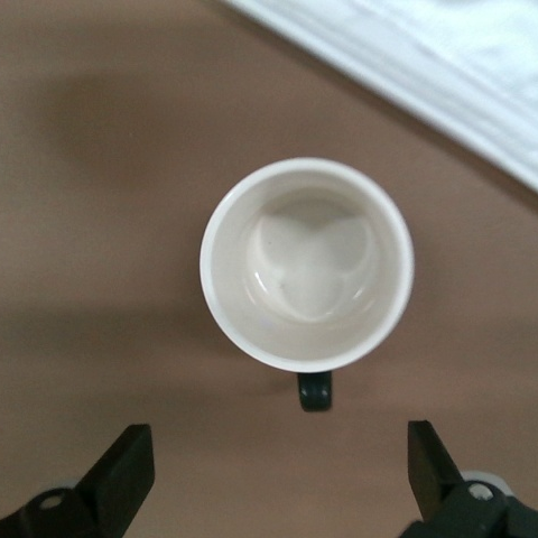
Prompt: Tell me the width of the cup seen at (306,262) in the real world. (Unit: centimetres)
Response: 10.3 centimeters

Prompt: Estimate how far from the lens the cup seen at (306,262) is. (Unit: centimetres)
Response: 26.0 centimeters

